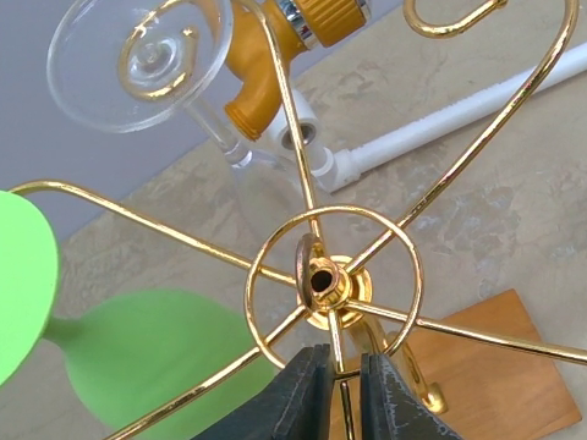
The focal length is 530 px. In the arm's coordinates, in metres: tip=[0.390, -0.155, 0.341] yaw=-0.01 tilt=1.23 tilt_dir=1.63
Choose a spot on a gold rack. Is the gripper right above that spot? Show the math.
Gold rack: at (330, 281)
Going straight down, the gripper lands at: (438, 438)
Gap right in the picture ≈ -0.005 m
Gap up in the picture ≈ 0.022 m
Picture right, in the arm's axes = (cos(yaw), sin(yaw)) = (cos(-0.01), sin(-0.01)) = (1.000, -0.010)
Picture up, in the arm's axes = (-sin(yaw), cos(yaw)) = (0.010, 1.000)
Move = gap right × picture right + gap up × picture up = -0.005 × (1.000, -0.010) + 0.022 × (0.010, 1.000) = (-0.005, 0.022) m
Goal = tip + move = (0.390, -0.155) + (-0.005, 0.022) = (0.385, -0.133) m
Length of the move = √((-0.005)² + 0.022²) = 0.023 m
Lined up (within 0.02 m)? 0.023 ≥ 0.02, so no
